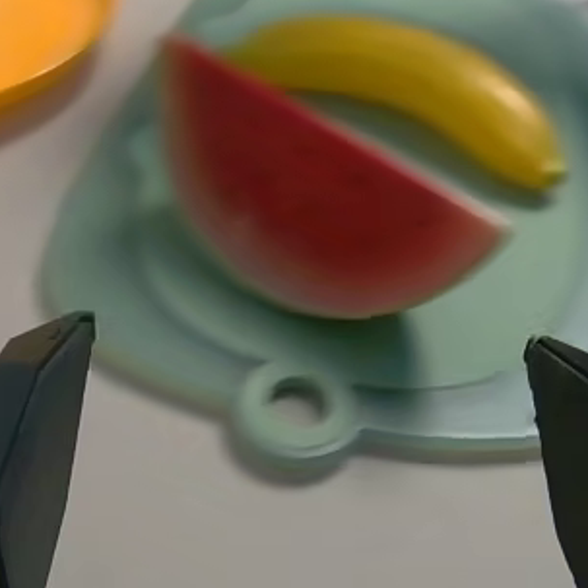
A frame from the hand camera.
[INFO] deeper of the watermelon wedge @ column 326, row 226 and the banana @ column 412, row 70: banana
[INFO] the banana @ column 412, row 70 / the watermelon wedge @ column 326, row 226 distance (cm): 13.7
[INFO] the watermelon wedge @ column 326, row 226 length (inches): 3.9
